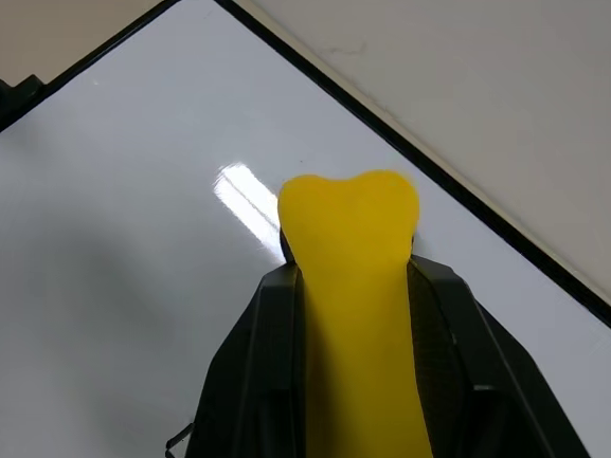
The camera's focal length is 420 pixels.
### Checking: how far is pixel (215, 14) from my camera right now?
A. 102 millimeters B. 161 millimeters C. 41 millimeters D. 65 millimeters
B.

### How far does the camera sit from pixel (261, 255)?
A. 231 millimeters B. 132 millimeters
B.

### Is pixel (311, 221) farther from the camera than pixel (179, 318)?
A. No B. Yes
A.

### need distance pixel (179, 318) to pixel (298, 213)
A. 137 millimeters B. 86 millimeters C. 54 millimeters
C.

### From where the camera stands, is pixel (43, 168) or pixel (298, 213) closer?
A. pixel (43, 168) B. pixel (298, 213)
B.

